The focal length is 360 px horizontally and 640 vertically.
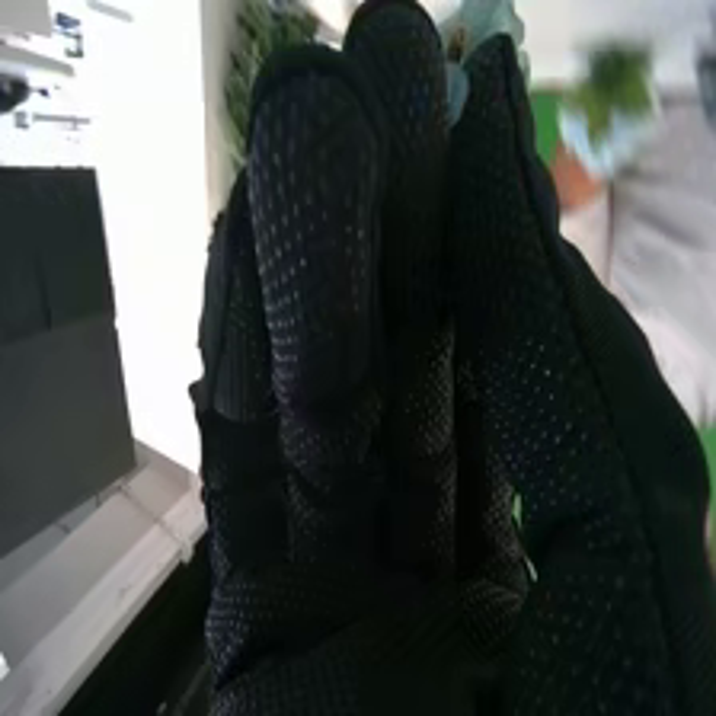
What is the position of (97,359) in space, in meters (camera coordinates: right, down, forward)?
(-0.536, 0.005, 0.727)

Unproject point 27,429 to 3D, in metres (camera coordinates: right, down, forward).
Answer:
(-0.600, 0.075, 0.642)

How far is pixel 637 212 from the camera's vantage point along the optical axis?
22.47 inches

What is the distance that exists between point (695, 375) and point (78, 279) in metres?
1.102

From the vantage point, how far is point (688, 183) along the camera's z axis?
0.534 meters

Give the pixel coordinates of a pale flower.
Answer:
(484, 23)

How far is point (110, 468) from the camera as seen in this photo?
771mm

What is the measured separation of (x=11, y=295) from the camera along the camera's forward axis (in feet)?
1.985

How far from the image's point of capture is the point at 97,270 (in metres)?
0.708

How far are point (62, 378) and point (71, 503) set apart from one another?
0.146 m

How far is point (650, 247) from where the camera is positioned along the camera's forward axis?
576mm

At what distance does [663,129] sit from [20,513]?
1.123 meters

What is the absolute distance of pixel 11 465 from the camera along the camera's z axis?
2.063 feet

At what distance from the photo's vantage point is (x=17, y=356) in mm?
621
